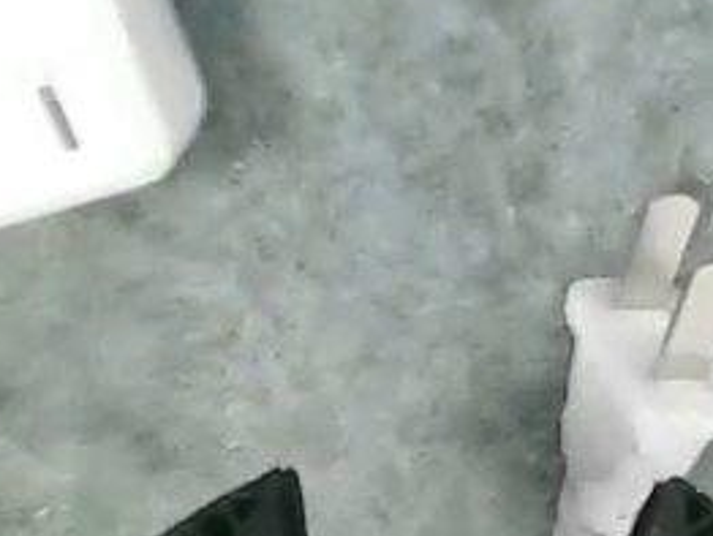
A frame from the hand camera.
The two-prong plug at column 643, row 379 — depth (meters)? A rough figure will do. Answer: Roughly 0.13 meters.
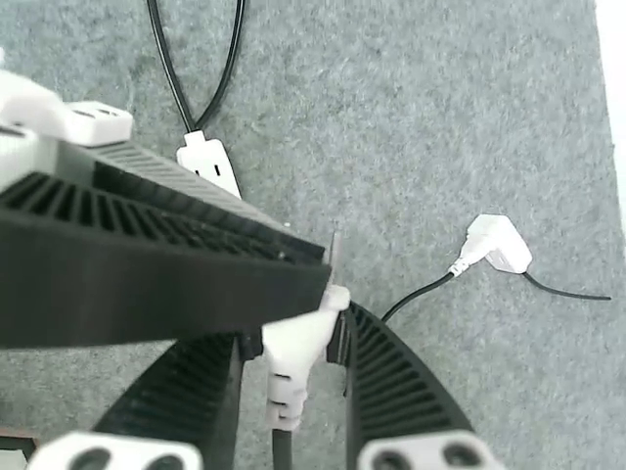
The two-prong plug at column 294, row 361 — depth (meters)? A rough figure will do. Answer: Roughly 0.12 meters.
